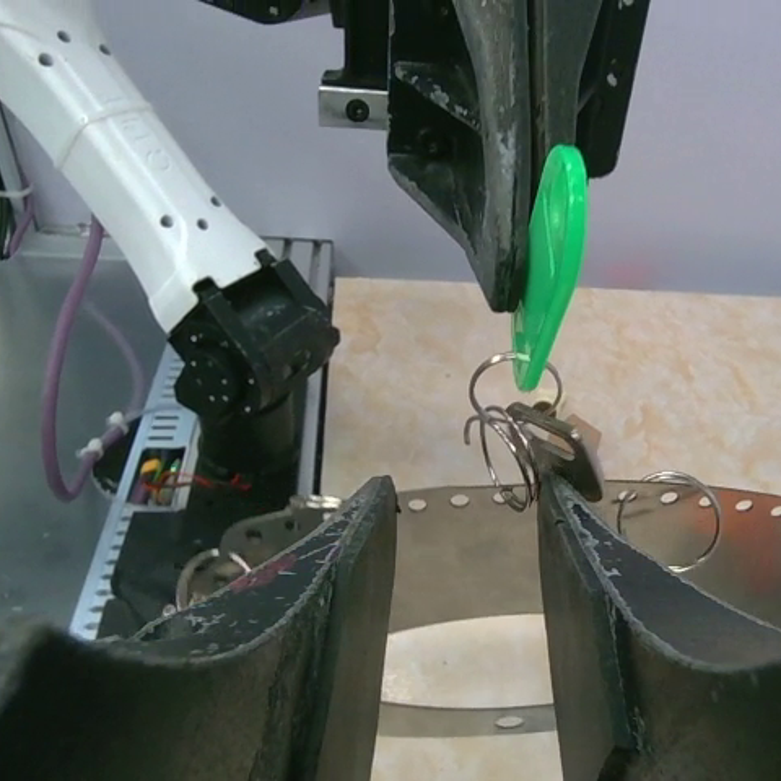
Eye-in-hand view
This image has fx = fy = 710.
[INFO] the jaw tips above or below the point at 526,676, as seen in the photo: above
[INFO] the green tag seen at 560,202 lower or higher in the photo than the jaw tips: higher
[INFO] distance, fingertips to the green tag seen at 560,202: 0.070 metres
